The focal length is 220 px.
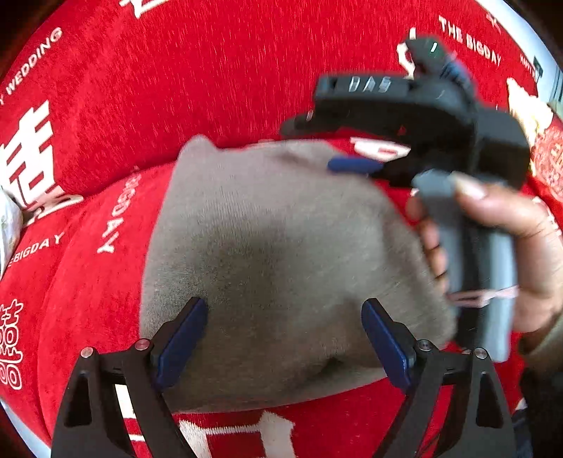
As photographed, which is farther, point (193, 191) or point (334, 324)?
point (193, 191)

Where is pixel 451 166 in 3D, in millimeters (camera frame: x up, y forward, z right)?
(41, 89, 94)

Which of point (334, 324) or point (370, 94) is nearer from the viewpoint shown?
point (370, 94)

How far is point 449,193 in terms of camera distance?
3.76 inches

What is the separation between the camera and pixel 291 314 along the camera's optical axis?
0.387 feet

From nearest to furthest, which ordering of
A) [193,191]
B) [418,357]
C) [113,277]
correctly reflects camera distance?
1. [418,357]
2. [193,191]
3. [113,277]

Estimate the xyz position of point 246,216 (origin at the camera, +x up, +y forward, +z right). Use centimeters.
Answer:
(1.5, 13.9, -2.4)

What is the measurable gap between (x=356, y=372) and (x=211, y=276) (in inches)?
4.41

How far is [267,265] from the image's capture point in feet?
0.419

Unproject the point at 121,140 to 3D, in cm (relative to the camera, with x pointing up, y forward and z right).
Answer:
(16.0, 25.0, -26.2)

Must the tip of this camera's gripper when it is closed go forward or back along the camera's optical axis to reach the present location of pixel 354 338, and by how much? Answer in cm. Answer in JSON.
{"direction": "back", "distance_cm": 1.9}

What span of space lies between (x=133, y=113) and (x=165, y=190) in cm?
13.9

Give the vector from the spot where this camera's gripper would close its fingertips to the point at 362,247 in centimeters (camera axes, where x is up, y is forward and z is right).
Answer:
(3.0, 0.4, 5.1)

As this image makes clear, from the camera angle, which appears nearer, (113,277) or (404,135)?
(404,135)

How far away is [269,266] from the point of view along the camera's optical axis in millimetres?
128

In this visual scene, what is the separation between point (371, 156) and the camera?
0.316 metres

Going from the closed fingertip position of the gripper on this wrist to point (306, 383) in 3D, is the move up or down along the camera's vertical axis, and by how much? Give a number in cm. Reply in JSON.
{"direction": "down", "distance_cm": 5.5}

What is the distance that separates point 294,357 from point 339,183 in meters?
0.134

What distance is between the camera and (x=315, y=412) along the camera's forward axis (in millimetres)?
110

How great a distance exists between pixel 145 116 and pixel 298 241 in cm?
29.9

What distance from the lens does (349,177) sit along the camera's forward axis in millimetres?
184

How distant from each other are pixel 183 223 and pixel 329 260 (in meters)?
0.098

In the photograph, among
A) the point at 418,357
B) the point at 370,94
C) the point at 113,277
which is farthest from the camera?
the point at 113,277

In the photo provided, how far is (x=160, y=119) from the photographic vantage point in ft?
0.811

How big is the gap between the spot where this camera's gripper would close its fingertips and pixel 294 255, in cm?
2.6

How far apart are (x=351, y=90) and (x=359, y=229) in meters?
0.088

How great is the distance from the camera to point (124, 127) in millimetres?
236
